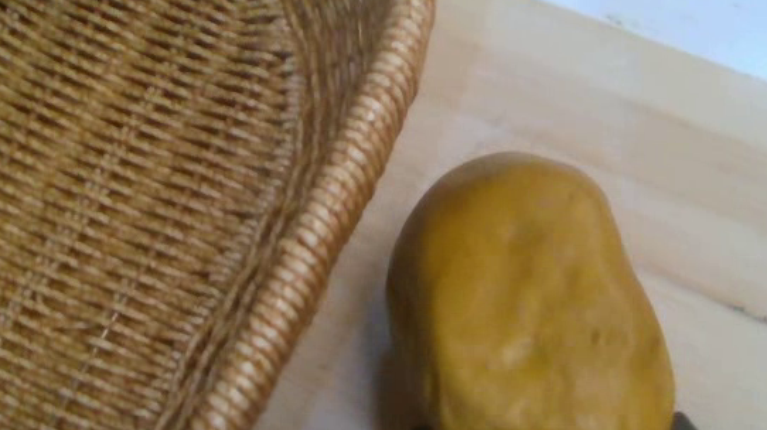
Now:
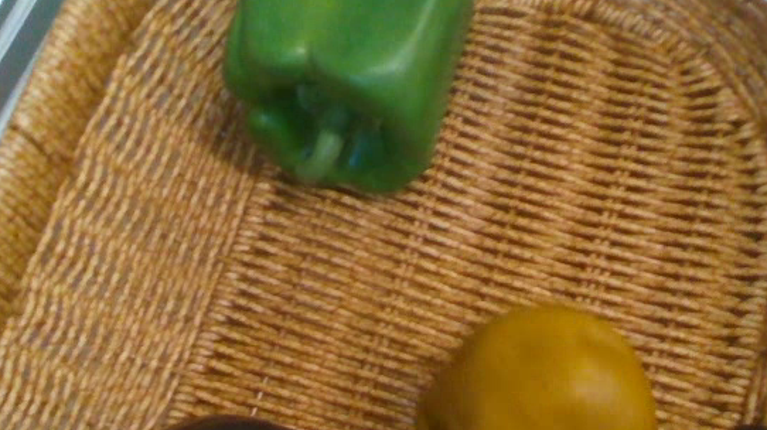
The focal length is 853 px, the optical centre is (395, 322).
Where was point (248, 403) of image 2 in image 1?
out of view
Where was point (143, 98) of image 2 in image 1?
out of view
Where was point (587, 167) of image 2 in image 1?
[123, 80]
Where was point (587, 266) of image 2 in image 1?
[87, 181]
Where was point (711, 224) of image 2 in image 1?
[224, 155]
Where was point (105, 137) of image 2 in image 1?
out of view
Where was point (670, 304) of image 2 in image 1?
[155, 231]
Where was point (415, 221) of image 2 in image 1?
out of view
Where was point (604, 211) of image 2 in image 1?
[123, 127]
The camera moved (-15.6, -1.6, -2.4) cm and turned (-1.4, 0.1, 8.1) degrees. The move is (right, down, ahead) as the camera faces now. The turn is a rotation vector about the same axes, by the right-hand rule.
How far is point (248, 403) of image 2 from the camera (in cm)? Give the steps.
Match in image 1: out of view, so can't triangulate
Depth ≈ 27.1 cm
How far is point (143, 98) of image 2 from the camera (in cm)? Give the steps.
Match in image 1: out of view, so can't triangulate
Depth ≈ 27.1 cm
